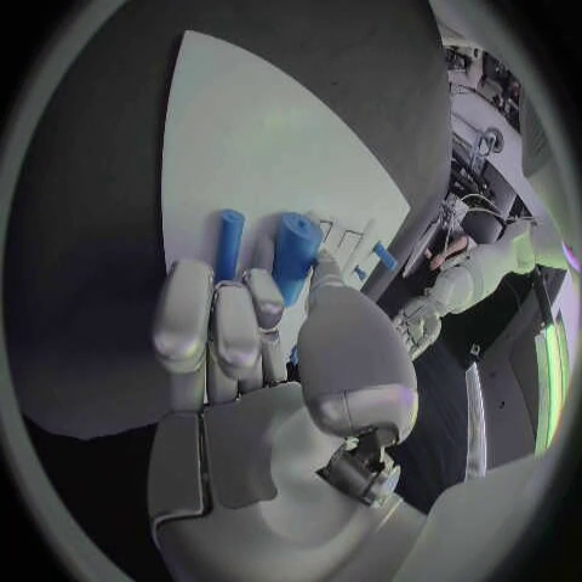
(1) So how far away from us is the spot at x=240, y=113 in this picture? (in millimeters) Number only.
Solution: 63
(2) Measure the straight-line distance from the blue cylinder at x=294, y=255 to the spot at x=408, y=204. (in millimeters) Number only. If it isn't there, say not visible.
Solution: 293
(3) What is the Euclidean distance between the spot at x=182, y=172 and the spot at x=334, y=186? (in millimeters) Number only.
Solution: 116
